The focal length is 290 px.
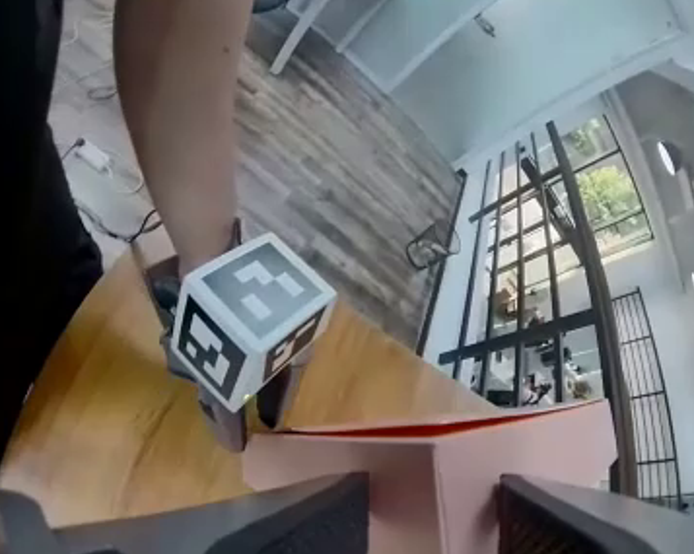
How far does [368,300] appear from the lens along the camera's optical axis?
1.512 m

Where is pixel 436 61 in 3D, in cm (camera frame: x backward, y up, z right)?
(-216.1, 182.1, 61.4)

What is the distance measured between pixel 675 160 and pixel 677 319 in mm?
4126

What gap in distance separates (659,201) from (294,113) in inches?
240.47

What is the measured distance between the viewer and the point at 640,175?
3.639 m

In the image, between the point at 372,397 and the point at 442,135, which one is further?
the point at 442,135

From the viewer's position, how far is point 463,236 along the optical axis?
2096mm

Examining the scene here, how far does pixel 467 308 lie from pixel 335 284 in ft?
2.629

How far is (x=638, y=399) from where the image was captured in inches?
146.37

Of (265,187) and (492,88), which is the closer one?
(265,187)

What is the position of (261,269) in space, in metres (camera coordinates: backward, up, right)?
(-0.188, 0.005, -0.053)

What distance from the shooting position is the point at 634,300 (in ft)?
16.286

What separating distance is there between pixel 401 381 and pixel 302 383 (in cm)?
17.2

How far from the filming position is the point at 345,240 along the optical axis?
1593mm

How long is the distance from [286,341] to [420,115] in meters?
2.923

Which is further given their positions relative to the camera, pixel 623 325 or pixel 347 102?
pixel 623 325

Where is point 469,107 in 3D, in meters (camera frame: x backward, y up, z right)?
(-2.320, 1.537, 0.974)

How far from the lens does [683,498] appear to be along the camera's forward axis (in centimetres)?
195.1

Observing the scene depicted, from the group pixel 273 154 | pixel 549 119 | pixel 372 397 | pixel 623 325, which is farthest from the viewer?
pixel 623 325

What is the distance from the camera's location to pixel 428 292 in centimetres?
179.2

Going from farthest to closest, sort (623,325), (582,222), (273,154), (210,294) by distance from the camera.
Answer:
(623,325) → (273,154) → (582,222) → (210,294)

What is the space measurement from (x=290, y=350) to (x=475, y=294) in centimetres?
173.0

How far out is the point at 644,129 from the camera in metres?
3.073
